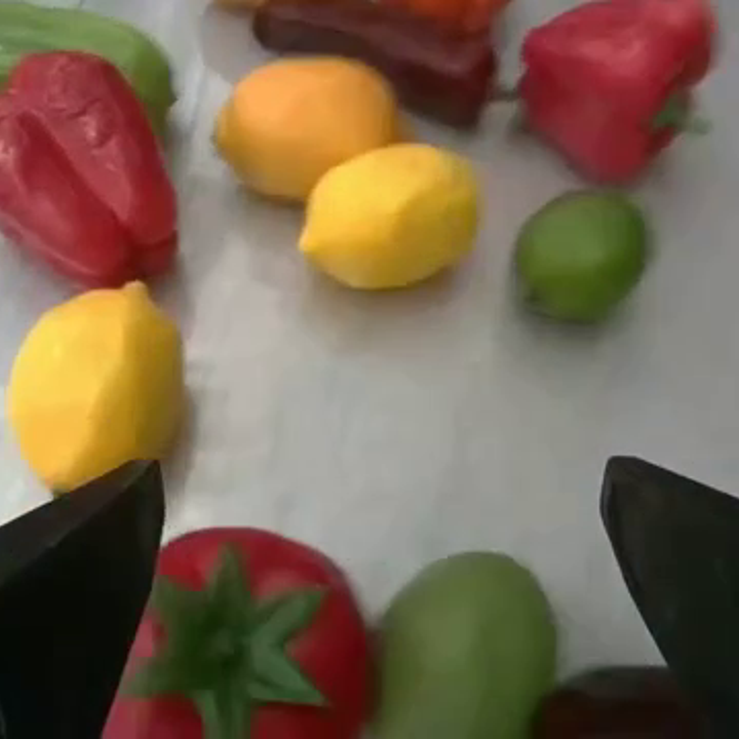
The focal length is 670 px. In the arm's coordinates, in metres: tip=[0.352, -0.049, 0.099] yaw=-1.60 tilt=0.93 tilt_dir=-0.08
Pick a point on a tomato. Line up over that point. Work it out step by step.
Tomato: pixel (245, 637)
Spot straight below the gripper: (350, 589)
Offset right in the picture ≈ -0.024 m
Offset up in the picture ≈ -0.013 m
Picture right, in the arm's axes = (cos(yaw), sin(yaw)) = (cos(-1.60), sin(-1.60)) = (-0.029, -1.000)
Picture up, in the arm's axes = (-sin(yaw), cos(yaw)) = (1.000, -0.029)
Move = offset right · picture right + offset up · picture up = -0.024 · (-0.029, -1.000) + (-0.013) · (1.000, -0.029) = (-0.012, 0.024) m
Goal = tip + move = (0.352, -0.049) + (-0.012, 0.024) = (0.340, -0.025) m
Distance to move = √((-0.012)² + 0.024²) = 0.027 m
Lined up to begin with (within 0.02 m)? 0.027 ≥ 0.02, so no
